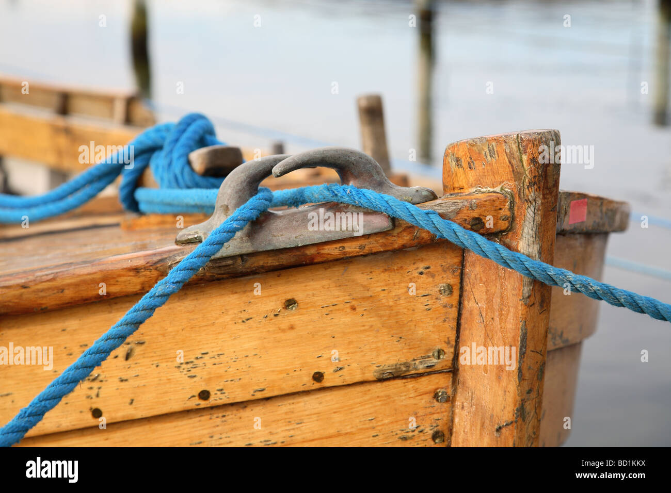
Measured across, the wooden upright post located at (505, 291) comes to 95 mm.
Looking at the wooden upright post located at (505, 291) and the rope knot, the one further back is the rope knot.
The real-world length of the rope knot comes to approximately 159 mm.
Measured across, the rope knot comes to 101 mm.
